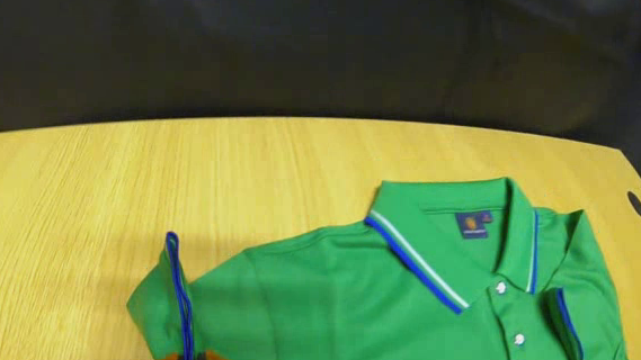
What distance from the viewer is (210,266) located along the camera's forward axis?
213 mm

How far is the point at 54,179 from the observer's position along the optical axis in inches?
9.30

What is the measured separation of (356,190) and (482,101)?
22.5cm

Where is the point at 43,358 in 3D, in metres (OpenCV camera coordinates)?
(-0.145, 0.114, 0.131)

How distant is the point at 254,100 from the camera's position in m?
0.338

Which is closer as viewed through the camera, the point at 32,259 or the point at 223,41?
the point at 32,259

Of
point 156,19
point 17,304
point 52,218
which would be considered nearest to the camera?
point 17,304

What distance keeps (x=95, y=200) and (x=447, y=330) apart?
0.273 meters

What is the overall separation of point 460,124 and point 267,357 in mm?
362

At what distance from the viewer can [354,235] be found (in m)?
0.251

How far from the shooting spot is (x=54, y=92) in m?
0.269

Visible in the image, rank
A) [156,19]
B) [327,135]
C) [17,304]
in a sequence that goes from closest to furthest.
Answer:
[17,304]
[156,19]
[327,135]

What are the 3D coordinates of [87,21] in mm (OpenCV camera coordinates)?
(-182, -164, 235)

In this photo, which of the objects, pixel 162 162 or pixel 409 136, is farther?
pixel 409 136

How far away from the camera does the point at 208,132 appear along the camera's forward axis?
0.320m

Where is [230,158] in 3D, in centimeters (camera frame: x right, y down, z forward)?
(-7.5, -2.2, 29.7)

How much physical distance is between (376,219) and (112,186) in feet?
0.670

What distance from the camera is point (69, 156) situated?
260 millimetres

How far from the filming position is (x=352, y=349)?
0.618ft

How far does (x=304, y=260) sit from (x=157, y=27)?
9.60 inches

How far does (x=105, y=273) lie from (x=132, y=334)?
5.1cm

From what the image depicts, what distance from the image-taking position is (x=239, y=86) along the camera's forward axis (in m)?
0.323

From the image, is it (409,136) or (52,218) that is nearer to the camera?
(52,218)
